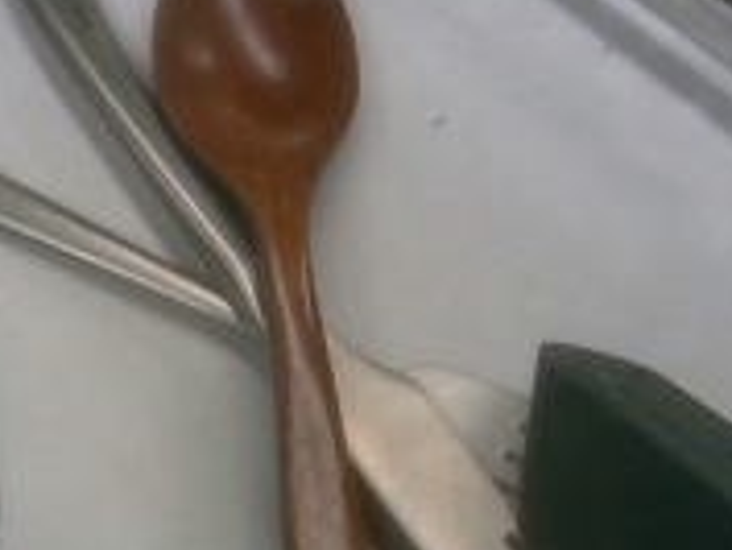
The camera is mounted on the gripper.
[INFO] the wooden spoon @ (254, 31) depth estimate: 7.0 in
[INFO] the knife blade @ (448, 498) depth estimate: 6.1 in
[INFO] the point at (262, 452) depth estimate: 6.4 in
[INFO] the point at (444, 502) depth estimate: 6.0 in
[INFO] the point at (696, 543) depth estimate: 3.1 in
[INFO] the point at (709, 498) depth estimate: 3.1 in
